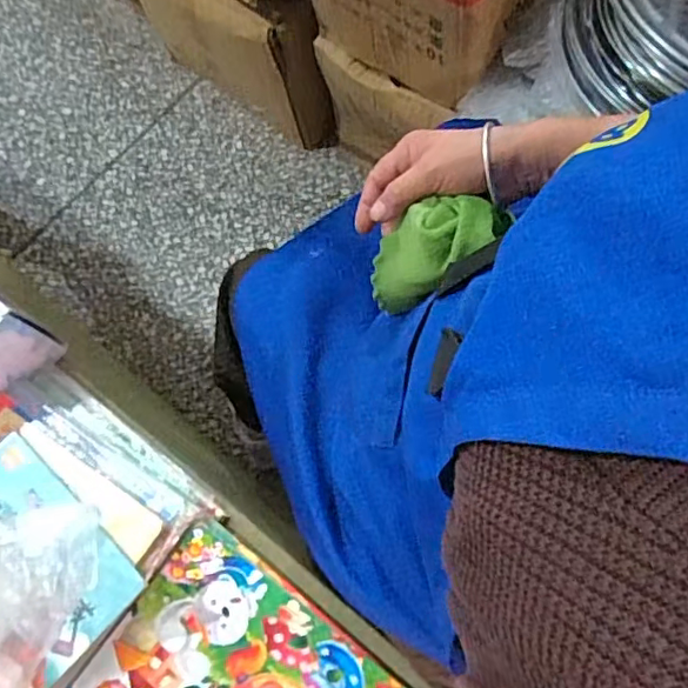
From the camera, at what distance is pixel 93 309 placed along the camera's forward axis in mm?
1205

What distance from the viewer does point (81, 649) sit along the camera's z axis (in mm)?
497

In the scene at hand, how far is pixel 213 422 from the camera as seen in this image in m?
1.127

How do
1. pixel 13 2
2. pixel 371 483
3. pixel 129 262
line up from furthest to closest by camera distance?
pixel 13 2, pixel 129 262, pixel 371 483

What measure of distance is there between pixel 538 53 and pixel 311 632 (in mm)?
684

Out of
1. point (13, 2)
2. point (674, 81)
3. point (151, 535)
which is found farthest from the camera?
point (13, 2)

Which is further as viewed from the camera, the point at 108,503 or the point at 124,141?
the point at 124,141

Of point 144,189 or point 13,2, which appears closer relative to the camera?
point 144,189

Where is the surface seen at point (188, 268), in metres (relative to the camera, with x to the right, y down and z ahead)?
(-0.277, -0.139, 1.223)

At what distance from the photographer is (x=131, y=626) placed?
1.697 ft

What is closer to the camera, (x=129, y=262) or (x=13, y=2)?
(x=129, y=262)

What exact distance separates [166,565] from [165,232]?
83.7 cm

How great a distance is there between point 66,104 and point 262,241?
51.0 cm

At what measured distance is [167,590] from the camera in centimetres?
52.4

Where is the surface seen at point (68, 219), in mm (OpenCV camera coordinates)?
(-507, -235, 1274)

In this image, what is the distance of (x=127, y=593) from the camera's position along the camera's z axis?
509 mm

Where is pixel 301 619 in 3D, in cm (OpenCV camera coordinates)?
(-3.0, 20.4, 51.2)

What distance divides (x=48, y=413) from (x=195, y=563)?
174 millimetres

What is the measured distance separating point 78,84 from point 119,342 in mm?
572

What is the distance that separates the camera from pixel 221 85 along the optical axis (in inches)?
50.11

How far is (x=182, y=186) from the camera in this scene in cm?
127.4

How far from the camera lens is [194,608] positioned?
52.1cm

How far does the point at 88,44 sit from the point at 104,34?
0.121 ft
